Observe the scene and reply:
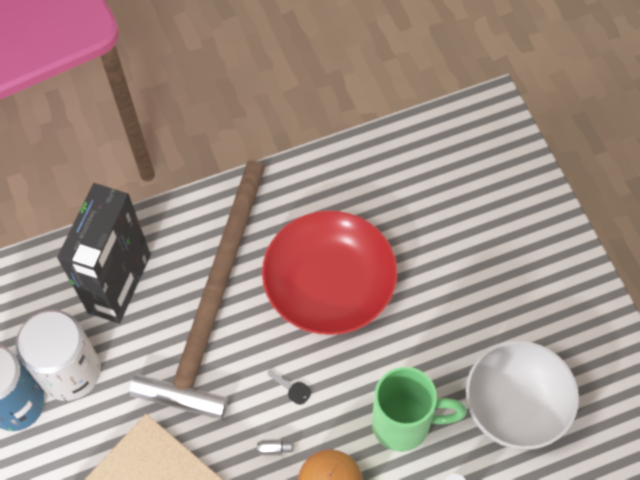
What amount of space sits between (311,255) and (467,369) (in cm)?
23.6

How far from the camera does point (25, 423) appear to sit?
50.96 inches

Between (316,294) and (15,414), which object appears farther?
(316,294)

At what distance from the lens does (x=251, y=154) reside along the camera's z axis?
217.2 centimetres

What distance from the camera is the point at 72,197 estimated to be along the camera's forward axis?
2.14 meters

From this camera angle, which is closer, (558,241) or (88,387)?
(88,387)

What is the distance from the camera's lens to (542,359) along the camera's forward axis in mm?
1311

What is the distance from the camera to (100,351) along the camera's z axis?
135.1 centimetres

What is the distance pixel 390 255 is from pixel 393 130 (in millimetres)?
193

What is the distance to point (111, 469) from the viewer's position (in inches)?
48.84

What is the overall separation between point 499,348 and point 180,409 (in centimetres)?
37.6

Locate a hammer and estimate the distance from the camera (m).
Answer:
(206,314), 1.341 m

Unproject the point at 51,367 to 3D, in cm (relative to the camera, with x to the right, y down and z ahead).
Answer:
(-29.1, 13.8, 122.7)

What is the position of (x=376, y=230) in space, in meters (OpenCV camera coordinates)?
(0.069, -0.012, 1.380)

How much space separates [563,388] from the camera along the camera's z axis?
1.30m

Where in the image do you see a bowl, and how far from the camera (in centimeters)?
(522, 395), 131.6 centimeters

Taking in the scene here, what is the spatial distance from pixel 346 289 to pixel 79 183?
36.69 inches

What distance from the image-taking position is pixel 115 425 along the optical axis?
4.304 ft
